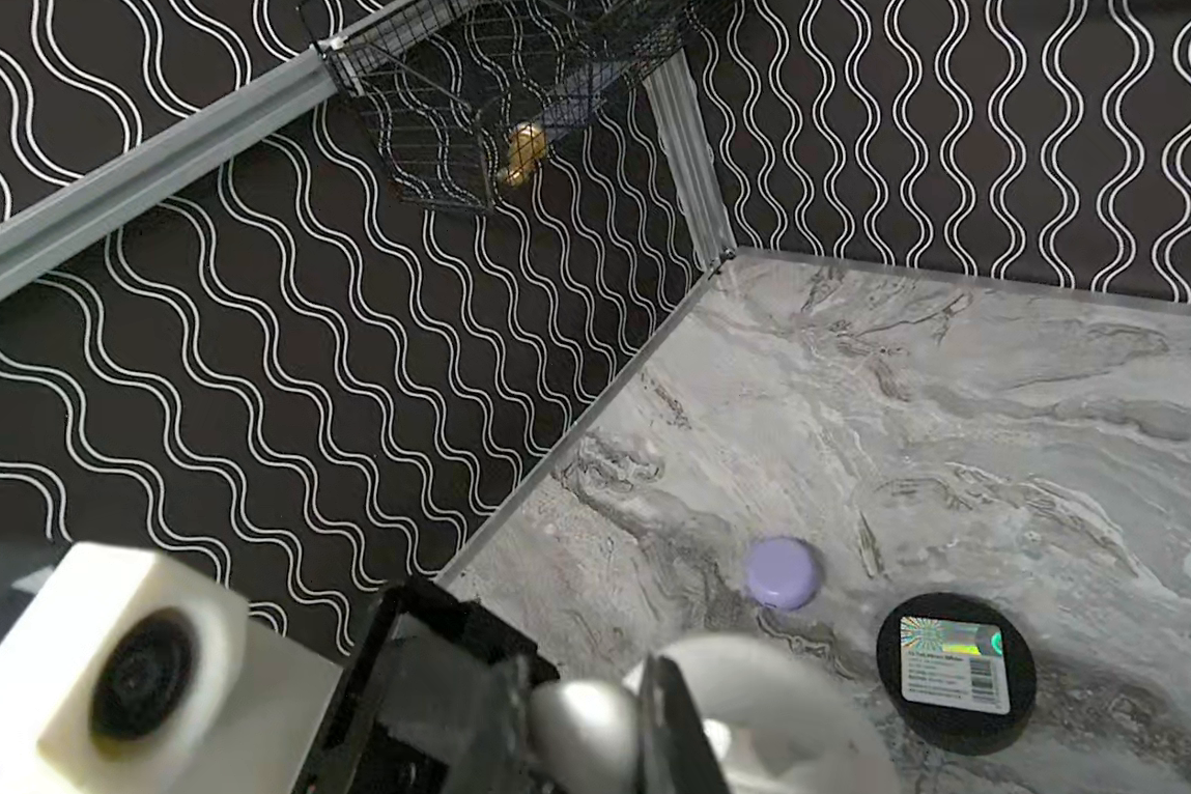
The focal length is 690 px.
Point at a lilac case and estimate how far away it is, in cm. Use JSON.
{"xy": [786, 570], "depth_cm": 49.3}
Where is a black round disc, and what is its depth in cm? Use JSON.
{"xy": [956, 661], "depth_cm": 40.5}
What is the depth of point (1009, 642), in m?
0.40
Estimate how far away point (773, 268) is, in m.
0.81
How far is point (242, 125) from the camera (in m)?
0.48
